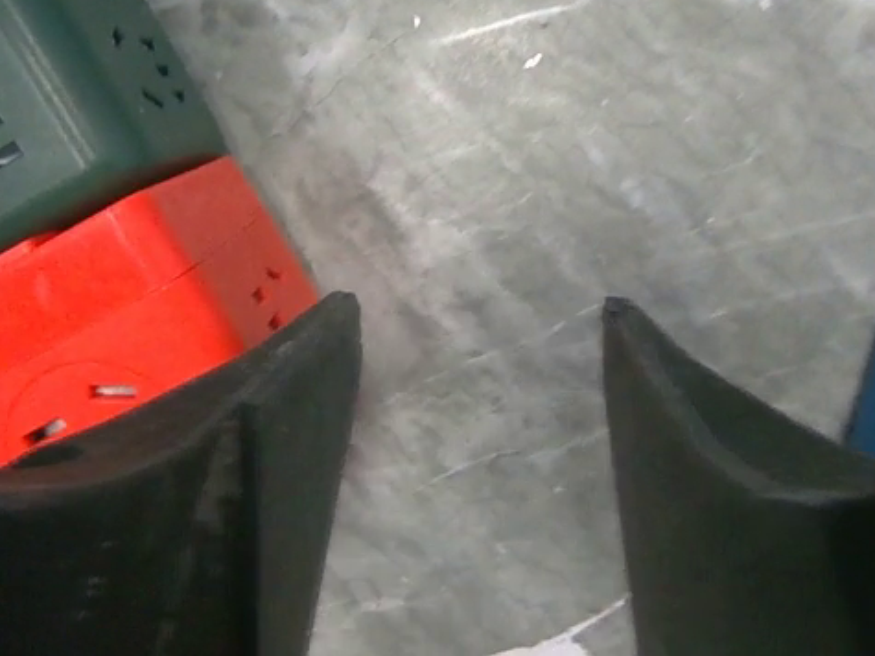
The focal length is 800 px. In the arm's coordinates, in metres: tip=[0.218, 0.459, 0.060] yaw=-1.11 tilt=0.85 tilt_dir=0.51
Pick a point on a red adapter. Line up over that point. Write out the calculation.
Red adapter: pixel (122, 303)
Going straight down, the gripper lands at: (496, 283)
Offset right in the image ≈ -0.059 m
Offset up in the image ≈ 0.003 m
Image right, in the arm's axes = (cos(yaw), sin(yaw)) = (cos(-1.11), sin(-1.11)) = (0.445, -0.896)
Image up, in the arm's axes = (-sin(yaw), cos(yaw)) = (0.896, 0.445)
Move = offset right × image right + offset up × image up = -0.059 × (0.445, -0.896) + 0.003 × (0.896, 0.445) = (-0.024, 0.054) m
Target = tip + move = (0.218, 0.459) + (-0.024, 0.054) = (0.194, 0.513) m
Distance to move = √((-0.024)² + 0.054²) = 0.059 m
Lined up before moving (within 0.02 m)? 0.059 ≥ 0.02, so no
